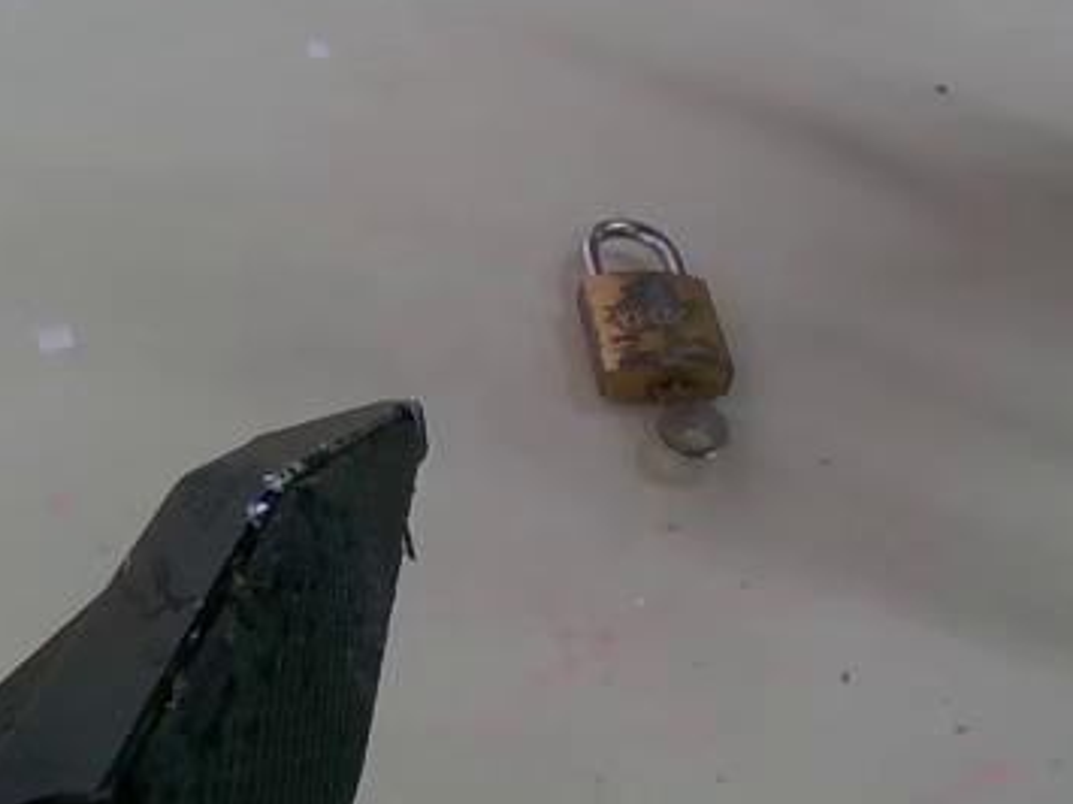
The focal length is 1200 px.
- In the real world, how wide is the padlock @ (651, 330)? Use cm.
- 2.2 cm
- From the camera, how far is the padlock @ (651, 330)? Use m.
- That's 0.199 m.
